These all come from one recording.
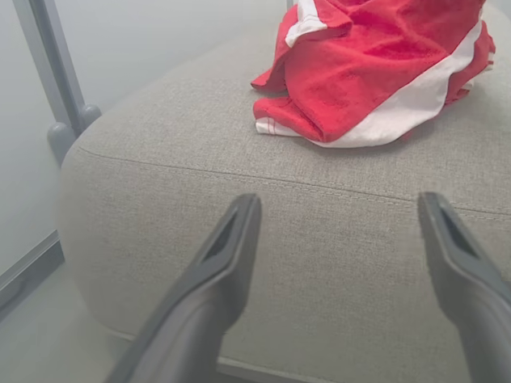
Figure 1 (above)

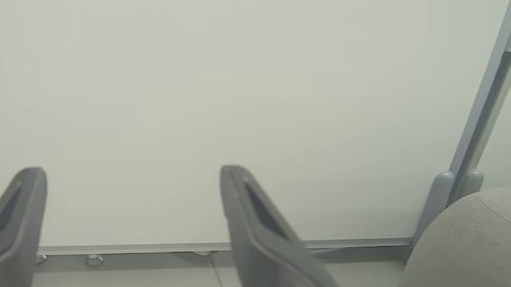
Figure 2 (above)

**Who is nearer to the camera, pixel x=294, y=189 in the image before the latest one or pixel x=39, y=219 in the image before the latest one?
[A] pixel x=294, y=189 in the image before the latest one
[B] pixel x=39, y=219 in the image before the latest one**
A

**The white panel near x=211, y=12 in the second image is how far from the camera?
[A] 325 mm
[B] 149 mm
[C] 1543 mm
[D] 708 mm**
D

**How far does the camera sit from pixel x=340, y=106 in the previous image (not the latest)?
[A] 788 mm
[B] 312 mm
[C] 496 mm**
B

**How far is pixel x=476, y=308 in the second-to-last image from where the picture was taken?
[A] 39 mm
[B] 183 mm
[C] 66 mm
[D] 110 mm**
C

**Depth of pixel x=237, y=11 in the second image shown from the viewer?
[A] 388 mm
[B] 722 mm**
B

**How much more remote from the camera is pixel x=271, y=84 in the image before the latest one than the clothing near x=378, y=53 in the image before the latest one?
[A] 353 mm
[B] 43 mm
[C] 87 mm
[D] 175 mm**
C

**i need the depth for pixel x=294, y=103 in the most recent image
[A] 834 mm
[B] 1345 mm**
A

